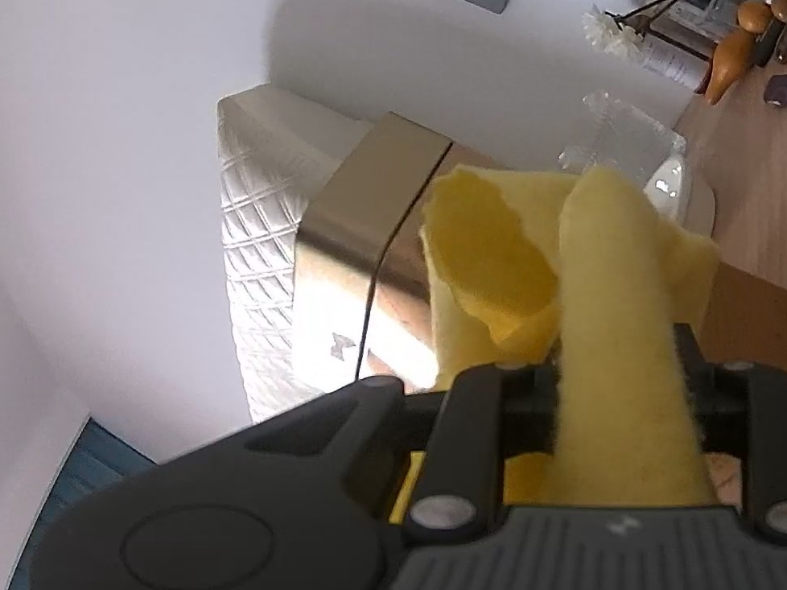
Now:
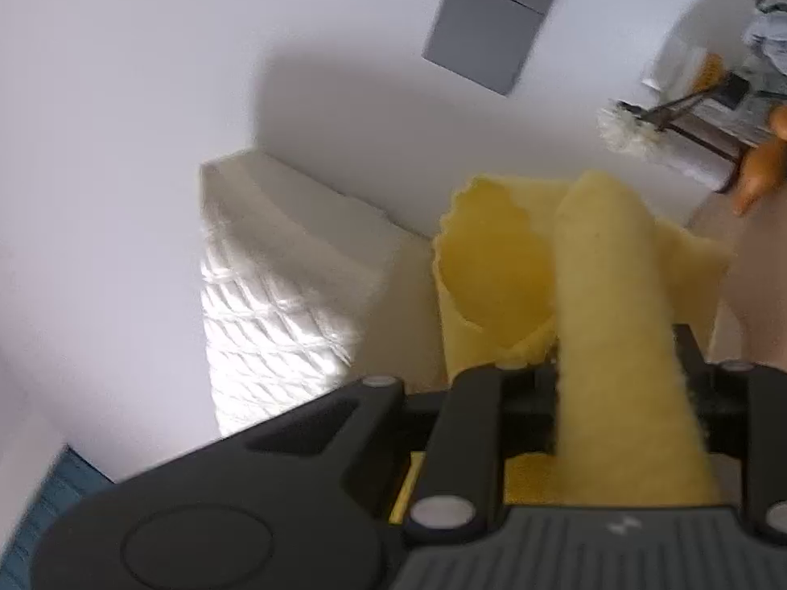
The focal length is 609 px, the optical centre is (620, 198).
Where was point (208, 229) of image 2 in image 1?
[228, 160]
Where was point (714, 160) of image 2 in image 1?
[690, 61]
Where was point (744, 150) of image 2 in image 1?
[715, 47]
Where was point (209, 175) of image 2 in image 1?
[227, 109]
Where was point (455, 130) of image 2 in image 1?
[455, 50]
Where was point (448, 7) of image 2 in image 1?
out of view
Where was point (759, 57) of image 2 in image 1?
out of view
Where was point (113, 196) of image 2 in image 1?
[131, 148]
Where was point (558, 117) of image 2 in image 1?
[549, 31]
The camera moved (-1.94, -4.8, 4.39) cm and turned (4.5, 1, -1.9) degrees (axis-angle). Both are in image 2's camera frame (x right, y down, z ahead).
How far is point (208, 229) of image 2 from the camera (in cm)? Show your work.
Same point in image 1: (228, 160)
Lens distortion: too large to triangulate
Depth by eye ≈ 55.9 cm
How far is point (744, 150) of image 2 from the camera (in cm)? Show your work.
Same point in image 1: (715, 47)
Lens distortion: small
Without the rotation = (715, 47) rotated by (-4.5, -1, 1.9) degrees = (707, 100)
Disparity in y = 100 - 150 = -50 px
Pixels from centre = 100 - 198 = -98 px
Depth = (focal length · move down - pixels from centre · move ahead) / disparity = (609 · (-4.8) - (-98) · 4.39) / (-50) = (-2923.2 - (-430.22)) / (-50) = -2492.98 / (-50) = 49.9 cm
